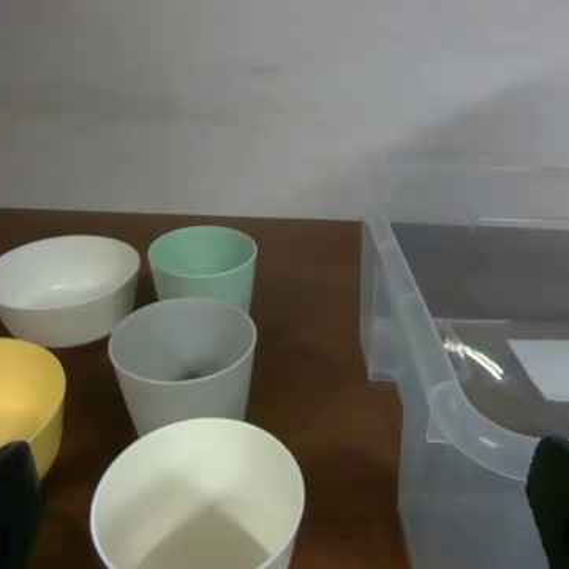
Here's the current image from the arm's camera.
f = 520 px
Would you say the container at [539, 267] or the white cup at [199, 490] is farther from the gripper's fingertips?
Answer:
The container.
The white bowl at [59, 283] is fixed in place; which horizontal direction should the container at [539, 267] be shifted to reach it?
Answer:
Left.
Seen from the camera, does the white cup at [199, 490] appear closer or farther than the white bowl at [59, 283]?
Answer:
Closer.
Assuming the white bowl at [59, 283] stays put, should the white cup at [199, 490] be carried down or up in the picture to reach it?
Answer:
Up.
